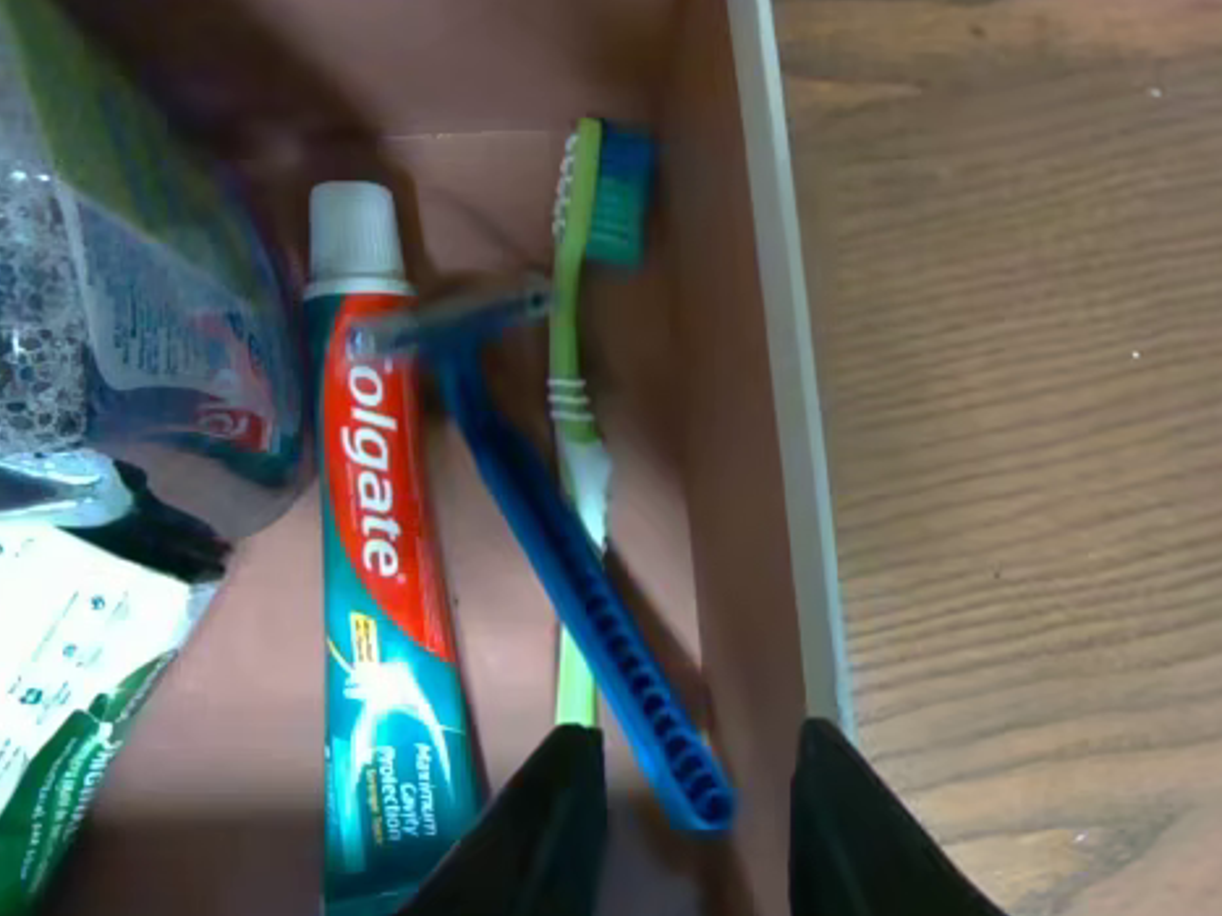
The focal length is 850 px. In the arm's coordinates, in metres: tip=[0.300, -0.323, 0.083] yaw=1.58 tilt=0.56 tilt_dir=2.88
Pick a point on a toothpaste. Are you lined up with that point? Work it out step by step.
Toothpaste: at (399, 741)
Spot straight below the gripper: (605, 659)
Error right in the picture ~ -0.040 m
Error up in the picture ~ -0.016 m
Picture right, in the arm's axes = (cos(yaw), sin(yaw)) = (cos(1.58), sin(1.58)) = (-0.009, 1.000)
Picture up, in the arm's axes = (-sin(yaw), cos(yaw)) = (-1.000, -0.009)
Move = error right * picture right + error up * picture up = -0.040 * (-0.009, 1.000) + (-0.016) * (-1.000, -0.009) = (0.016, -0.040) m
New position = tip + move = (0.300, -0.323) + (0.016, -0.040) = (0.316, -0.363) m
Distance to move = sqrt(0.016**2 + (-0.040)**2) = 0.043 m
Lined up (within 0.02 m)? 0.043 >= 0.02, so no
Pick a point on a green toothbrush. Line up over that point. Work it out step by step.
Green toothbrush: at (608, 153)
Spot straight below the gripper: (605, 659)
Error right in the picture ~ -0.001 m
Error up in the picture ~ 0.107 m
Picture right, in the arm's axes = (cos(yaw), sin(yaw)) = (cos(1.58), sin(1.58)) = (-0.009, 1.000)
Picture up, in the arm's axes = (-sin(yaw), cos(yaw)) = (-1.000, -0.009)
Move = error right * picture right + error up * picture up = -0.001 * (-0.009, 1.000) + 0.107 * (-1.000, -0.009) = (-0.107, -0.002) m
New position = tip + move = (0.300, -0.323) + (-0.107, -0.002) = (0.193, -0.325) m
Distance to move = sqrt((-0.107)**2 + (-0.002)**2) = 0.107 m
Already lined up (within 0.02 m)? 0.107 >= 0.02, so no
